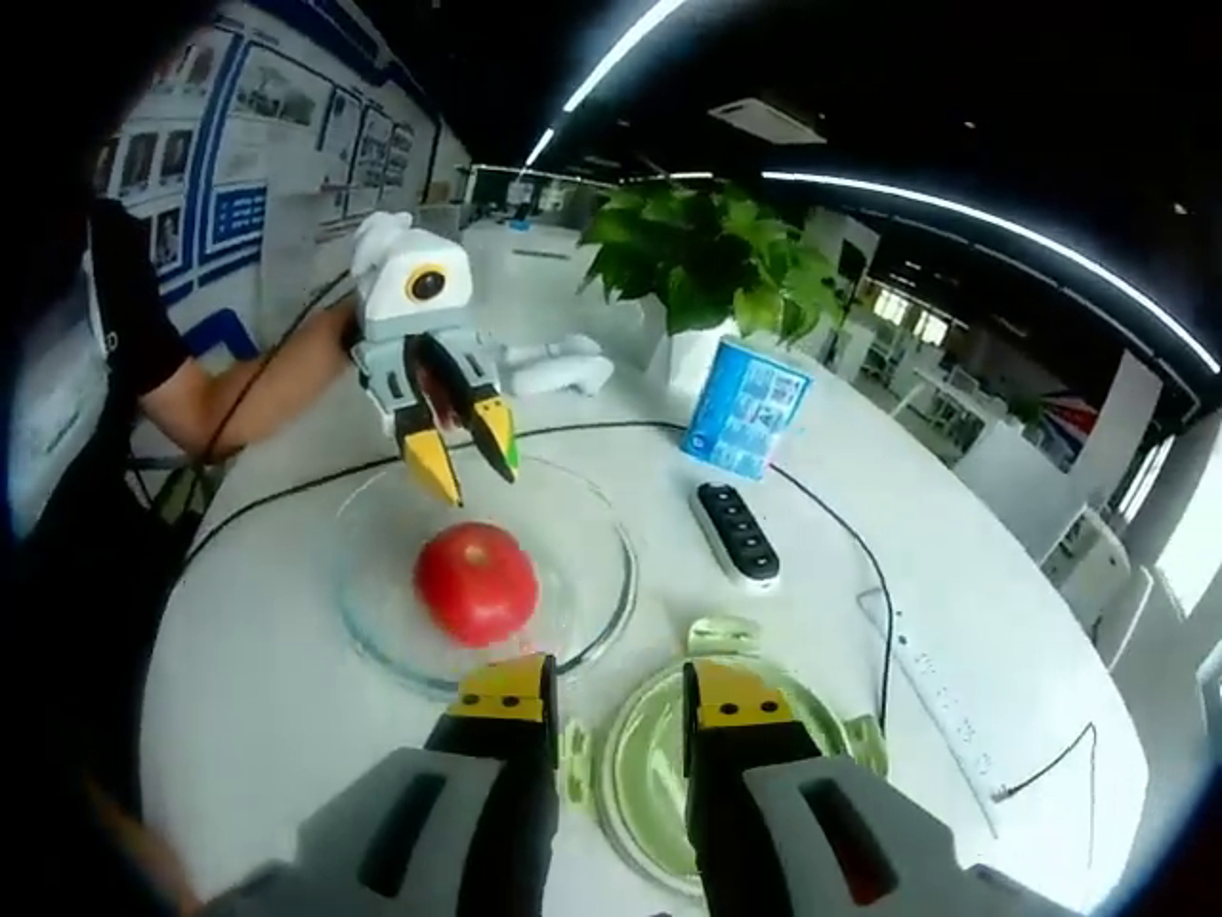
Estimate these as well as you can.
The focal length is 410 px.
<question>A bar sliding in from the right side of the image would reach which one last, the black remote or the white power strip?</question>
<answer>the black remote</answer>
<question>Does moving the potted plant a short way to the right in the image take it farther from the red tomato at 474,579?</question>
<answer>yes</answer>
<question>If you ran a tape measure from the lens to each object, which of the red tomato at 474,579 or the black remote would give the larger reading?</question>
<answer>the black remote</answer>
<question>If the white power strip were shoved sideways into the black remote, which side of the white power strip would take the hit, left or right, as the camera sees it?</question>
<answer>left</answer>
<question>Suppose you tipped the photo onto its side so its top edge faced right. Which of the potted plant or the white power strip would sit nearer the left edge?</question>
<answer>the white power strip</answer>
<question>Using a heat-style depth colormap where near is light and far is dark, would the black remote or the green-rimmed lid be the darker patch? Answer the green-rimmed lid or the black remote.</question>
<answer>the black remote</answer>
